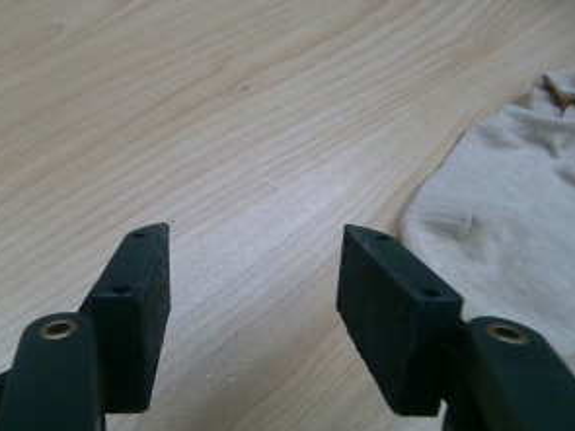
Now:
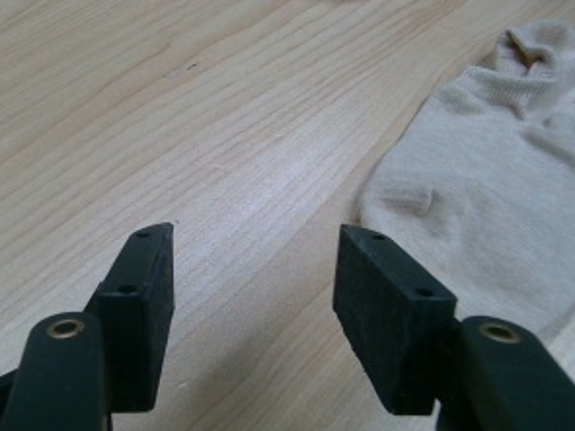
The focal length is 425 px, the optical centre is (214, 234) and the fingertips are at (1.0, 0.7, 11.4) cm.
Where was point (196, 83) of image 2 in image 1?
[247, 104]
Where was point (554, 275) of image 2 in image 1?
out of view
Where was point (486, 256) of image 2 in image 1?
[522, 280]
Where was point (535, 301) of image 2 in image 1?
[569, 325]
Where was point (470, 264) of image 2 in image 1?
[506, 286]
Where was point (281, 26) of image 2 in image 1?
[328, 57]
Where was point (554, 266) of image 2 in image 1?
out of view
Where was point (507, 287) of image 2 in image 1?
[542, 311]
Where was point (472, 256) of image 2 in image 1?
[508, 279]
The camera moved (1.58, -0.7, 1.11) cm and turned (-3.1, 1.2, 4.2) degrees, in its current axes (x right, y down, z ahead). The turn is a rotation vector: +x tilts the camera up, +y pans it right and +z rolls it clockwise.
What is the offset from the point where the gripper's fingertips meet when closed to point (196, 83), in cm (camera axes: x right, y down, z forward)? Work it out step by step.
In image 1: (247, 104)
Lens distortion: small
With the camera's turn undone = (247, 104) rotated by (3.1, -1.2, -4.2) degrees = (228, 77)
Parallax in x = 228 − 196 = 32 px
Pixels from centre = 228 − 214 = 14 px
Depth = (focal length × move right − pixels from centre × move ahead) / parallax = (425 × 1.58 − 14 × 1.11) / 32 = (671.5 − 15.54) / 32 = 655.96 / 32 = 20.5 cm
Right of the camera = (x − centre x) × depth / focal length = (196 − 214) × 20.5 / 425 = -0.9 cm
Down from the camera = (y − centre y) × depth / focal length = (83 − 234) × 20.5 / 425 = -7.3 cm
Offset = (right, down, depth) − fingertips = (-0.9, -7.3, 20.5) − (1.0, 0.7, 11.4) = (-1.9, -8.0, 9.1) cm
Would closing now pinch that exact spot? no
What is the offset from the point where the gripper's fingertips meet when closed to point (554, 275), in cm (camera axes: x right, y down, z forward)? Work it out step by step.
In image 1: out of view, so can't triangulate
Depth by eye ≈ 13.6 cm
Right of the camera = (x − centre x) × depth / focal length = (554 − 214) × 13.6 / 425 = 10.9 cm
Down from the camera = (y − centre y) × depth / focal length = (275 − 234) × 13.6 / 425 = 1.3 cm
Offset = (right, down, depth) − fingertips = (10.9, 1.3, 13.6) − (1.0, 0.7, 11.4) = (9.9, 0.6, 2.2) cm
Would closing now pinch that exact spot? no
